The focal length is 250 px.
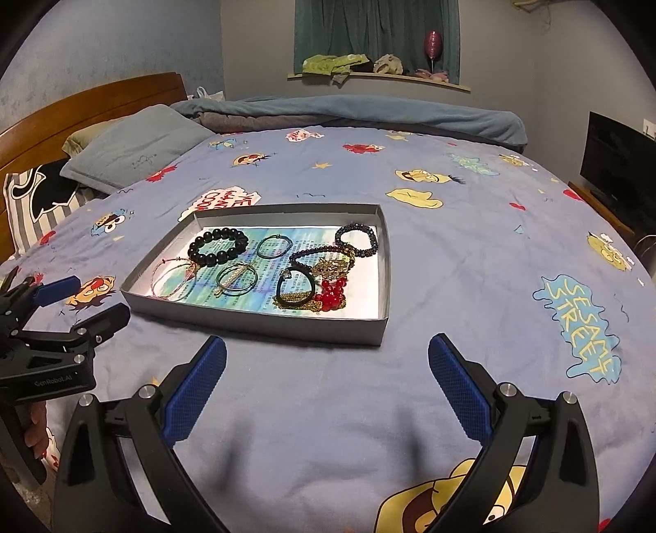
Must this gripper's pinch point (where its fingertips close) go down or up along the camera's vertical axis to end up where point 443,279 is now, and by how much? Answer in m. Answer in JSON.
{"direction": "up", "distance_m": 0.026}

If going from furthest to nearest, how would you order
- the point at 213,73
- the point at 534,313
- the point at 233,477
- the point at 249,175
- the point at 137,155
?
the point at 213,73
the point at 137,155
the point at 249,175
the point at 534,313
the point at 233,477

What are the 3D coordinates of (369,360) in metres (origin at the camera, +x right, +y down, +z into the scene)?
(0.035, 0.071, 0.186)

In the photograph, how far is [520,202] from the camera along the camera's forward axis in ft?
1.319

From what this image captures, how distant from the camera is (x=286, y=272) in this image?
27.5cm

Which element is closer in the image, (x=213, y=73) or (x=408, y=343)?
(x=408, y=343)

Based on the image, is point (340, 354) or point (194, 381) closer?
point (194, 381)

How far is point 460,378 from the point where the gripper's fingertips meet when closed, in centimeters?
7.2

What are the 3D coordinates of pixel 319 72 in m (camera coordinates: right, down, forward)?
(-0.042, -1.668, 1.671)

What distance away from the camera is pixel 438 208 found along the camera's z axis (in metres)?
0.376

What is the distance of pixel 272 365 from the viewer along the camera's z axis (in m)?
0.189

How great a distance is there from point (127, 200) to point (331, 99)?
3.122 feet

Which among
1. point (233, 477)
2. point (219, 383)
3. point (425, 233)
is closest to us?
point (233, 477)

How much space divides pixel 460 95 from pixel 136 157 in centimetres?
237.4

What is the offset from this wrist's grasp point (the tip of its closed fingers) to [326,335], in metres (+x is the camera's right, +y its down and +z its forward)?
(0.000, 0.016, 0.066)

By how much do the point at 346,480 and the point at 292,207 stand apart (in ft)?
1.042

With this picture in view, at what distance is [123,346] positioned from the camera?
0.196 meters

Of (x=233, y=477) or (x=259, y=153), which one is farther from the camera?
(x=259, y=153)

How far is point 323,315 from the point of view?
0.744 feet

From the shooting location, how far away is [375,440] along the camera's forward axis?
133 millimetres

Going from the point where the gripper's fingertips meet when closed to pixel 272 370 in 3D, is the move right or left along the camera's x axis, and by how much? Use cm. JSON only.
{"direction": "left", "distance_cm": 4.2}

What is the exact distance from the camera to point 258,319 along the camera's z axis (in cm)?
19.4

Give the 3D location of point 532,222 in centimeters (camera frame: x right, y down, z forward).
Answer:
(37.9, -8.4, 33.9)

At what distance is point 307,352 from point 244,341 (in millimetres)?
57

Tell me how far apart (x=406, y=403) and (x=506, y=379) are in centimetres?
9.1

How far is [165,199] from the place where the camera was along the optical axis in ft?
1.613

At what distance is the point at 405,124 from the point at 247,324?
110.1cm
